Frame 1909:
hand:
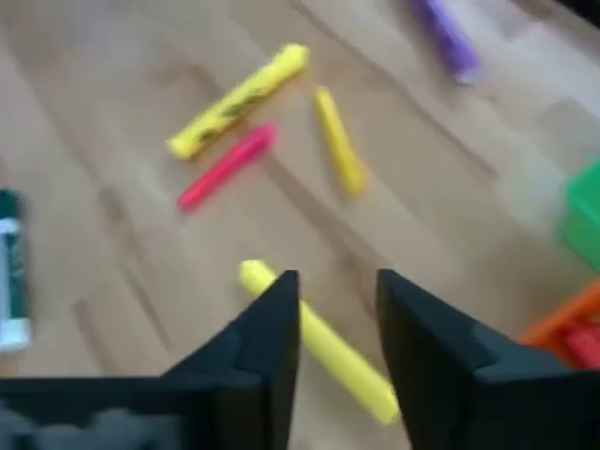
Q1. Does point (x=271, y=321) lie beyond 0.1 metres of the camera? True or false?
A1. False

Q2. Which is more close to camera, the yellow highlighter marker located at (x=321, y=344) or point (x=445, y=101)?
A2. The yellow highlighter marker located at (x=321, y=344)

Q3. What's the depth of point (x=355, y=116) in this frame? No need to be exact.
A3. Approximately 0.28 metres

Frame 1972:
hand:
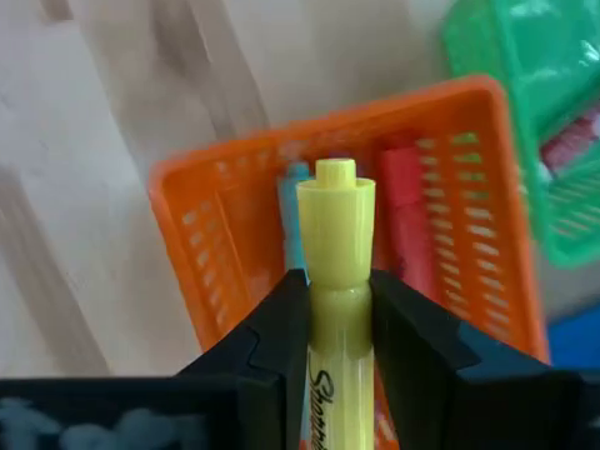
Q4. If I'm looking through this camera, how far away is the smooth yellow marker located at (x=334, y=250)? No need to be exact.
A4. Approximately 0.09 metres

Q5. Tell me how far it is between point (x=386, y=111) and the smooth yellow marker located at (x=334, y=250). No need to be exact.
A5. Approximately 0.06 metres

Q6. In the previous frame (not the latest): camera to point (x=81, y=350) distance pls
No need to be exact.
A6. Approximately 0.27 metres

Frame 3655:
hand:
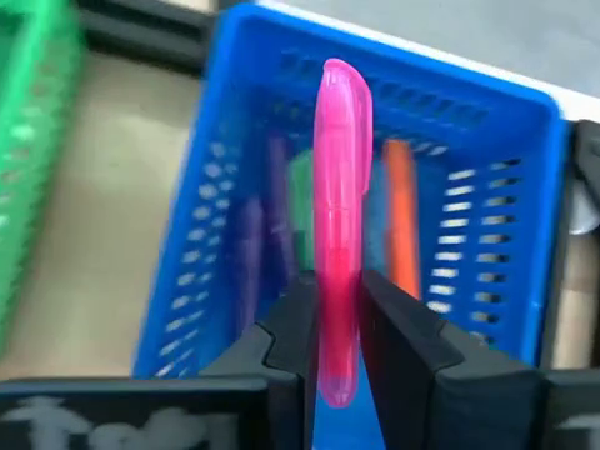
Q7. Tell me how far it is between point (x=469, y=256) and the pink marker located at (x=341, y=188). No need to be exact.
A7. Approximately 0.08 metres

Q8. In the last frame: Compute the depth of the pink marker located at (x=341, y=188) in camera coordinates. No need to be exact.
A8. Approximately 0.10 metres

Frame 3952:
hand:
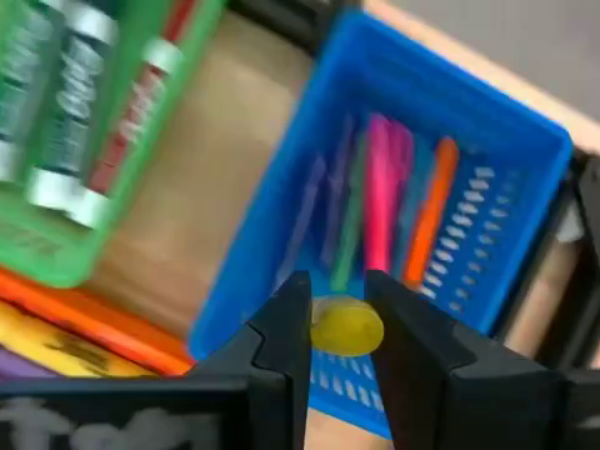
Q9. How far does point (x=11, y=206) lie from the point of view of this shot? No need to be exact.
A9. Approximately 0.20 metres

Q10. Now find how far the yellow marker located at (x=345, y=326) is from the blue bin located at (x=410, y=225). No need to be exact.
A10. Approximately 0.14 metres

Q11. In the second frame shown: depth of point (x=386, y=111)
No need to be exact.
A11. Approximately 0.12 metres

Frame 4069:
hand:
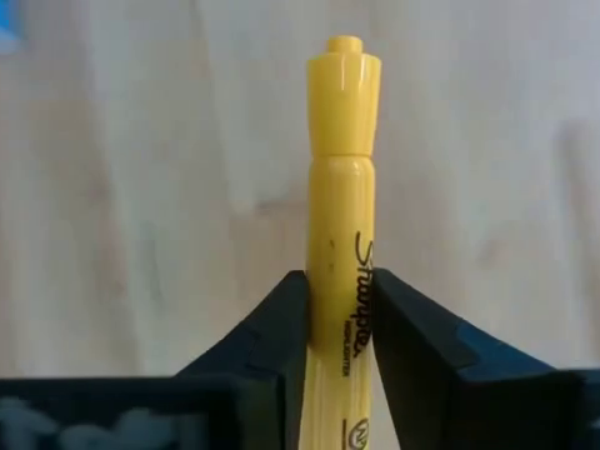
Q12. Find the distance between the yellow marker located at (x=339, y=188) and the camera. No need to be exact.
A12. Approximately 0.09 metres

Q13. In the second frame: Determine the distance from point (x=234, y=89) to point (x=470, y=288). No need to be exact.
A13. Approximately 0.13 metres

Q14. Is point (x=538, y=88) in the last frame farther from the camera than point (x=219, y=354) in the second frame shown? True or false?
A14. True

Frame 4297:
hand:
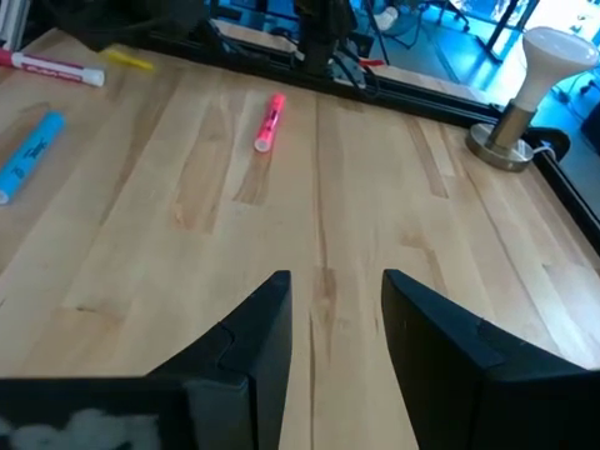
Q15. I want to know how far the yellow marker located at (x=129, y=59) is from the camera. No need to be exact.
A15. Approximately 0.54 metres

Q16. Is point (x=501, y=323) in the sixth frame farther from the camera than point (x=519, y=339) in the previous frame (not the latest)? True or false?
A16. True

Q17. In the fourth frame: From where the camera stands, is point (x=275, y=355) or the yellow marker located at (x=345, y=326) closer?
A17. Point (x=275, y=355)

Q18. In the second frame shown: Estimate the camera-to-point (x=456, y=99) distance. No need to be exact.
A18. Approximately 0.13 metres

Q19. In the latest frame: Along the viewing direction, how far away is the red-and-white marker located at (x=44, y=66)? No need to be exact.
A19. Approximately 0.46 metres

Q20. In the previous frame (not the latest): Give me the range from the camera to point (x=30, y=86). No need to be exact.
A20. Approximately 0.15 metres

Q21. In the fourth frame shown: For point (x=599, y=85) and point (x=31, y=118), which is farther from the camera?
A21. Point (x=599, y=85)

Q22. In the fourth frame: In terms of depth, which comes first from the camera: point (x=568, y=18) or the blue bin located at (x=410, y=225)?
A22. The blue bin located at (x=410, y=225)

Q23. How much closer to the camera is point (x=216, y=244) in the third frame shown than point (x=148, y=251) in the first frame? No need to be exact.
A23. 0.13 metres

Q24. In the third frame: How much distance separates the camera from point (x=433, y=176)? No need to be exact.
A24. Approximately 0.18 metres

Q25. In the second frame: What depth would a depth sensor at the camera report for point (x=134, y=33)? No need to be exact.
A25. Approximately 0.16 metres

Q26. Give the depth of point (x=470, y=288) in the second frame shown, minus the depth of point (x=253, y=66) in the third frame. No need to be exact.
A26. 0.03 metres

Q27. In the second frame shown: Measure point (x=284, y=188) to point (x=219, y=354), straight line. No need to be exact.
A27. Approximately 0.11 metres

